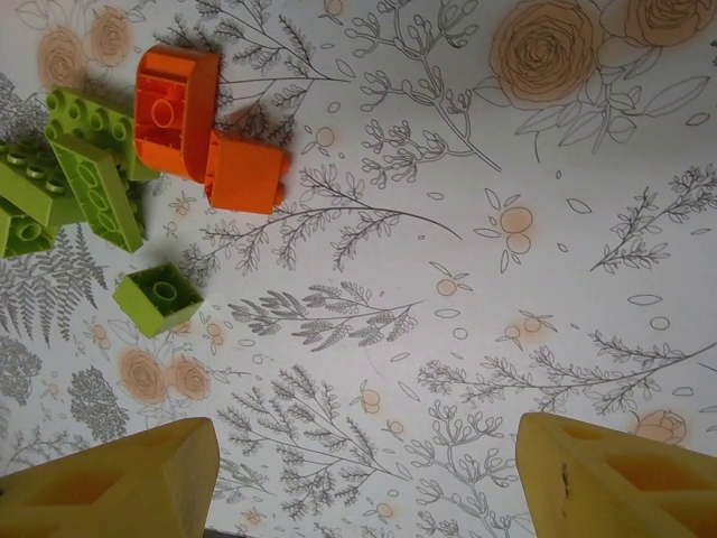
Using top-left origin pixel coordinates, which of the small green lego seen at [155, 296] or the longer orange lego seen at [177, 79] has the maximum vertical coordinate?
the small green lego
If this photo were flipped top-to-bottom, would the small green lego seen at [155, 296] appear to the left or right of the small green brick seen at [34, 184]?
right
If the photo were rotated 90 degrees clockwise, would the small green brick seen at [34, 184] appear above or below the small green lego seen at [155, 296]?
above
If the wrist camera were remounted upside down, on which side of the longer orange lego seen at [177, 79] would the gripper show up in its photos, right or left?
left
